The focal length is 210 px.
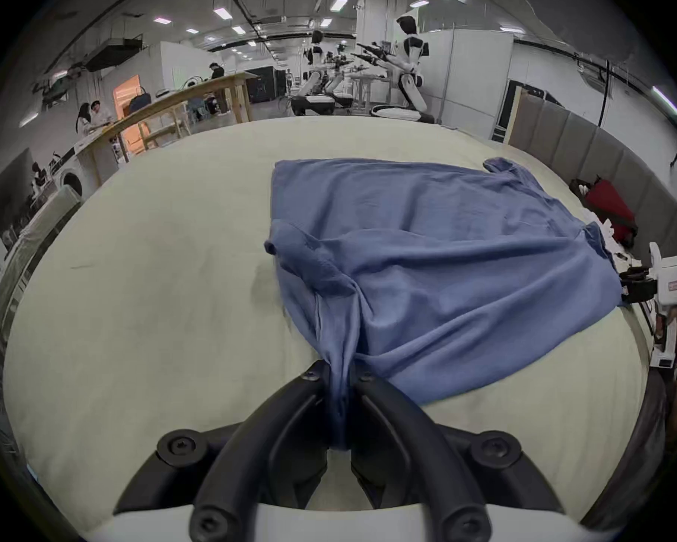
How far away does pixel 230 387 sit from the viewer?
0.104m

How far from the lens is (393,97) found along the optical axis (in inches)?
121.31

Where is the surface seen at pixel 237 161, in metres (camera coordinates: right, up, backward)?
(-0.193, 0.208, -0.337)

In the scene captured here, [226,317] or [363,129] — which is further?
[363,129]

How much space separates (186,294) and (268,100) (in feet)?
26.289

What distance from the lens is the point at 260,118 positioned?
128.14 inches

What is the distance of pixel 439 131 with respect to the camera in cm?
62.7

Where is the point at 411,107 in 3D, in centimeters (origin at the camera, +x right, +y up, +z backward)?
(83.3, 187.3, -185.6)

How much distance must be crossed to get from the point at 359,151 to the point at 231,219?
0.276 metres

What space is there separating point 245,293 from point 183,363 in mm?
70

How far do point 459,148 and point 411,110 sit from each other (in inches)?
79.61

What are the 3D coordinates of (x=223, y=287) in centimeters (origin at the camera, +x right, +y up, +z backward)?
(-9.0, -1.3, -15.0)

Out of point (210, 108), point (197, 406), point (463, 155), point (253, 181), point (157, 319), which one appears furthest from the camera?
point (210, 108)

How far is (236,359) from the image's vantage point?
0.381ft

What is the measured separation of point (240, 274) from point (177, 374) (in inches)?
3.59

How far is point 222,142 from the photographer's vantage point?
0.463 m

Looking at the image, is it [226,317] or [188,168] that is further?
[188,168]

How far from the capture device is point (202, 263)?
0.548 feet

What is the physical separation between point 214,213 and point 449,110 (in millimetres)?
3449

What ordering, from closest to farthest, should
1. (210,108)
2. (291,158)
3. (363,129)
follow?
1. (291,158)
2. (363,129)
3. (210,108)

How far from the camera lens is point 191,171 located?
327mm

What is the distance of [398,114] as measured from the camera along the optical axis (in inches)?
70.80

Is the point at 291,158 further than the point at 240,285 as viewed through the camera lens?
Yes
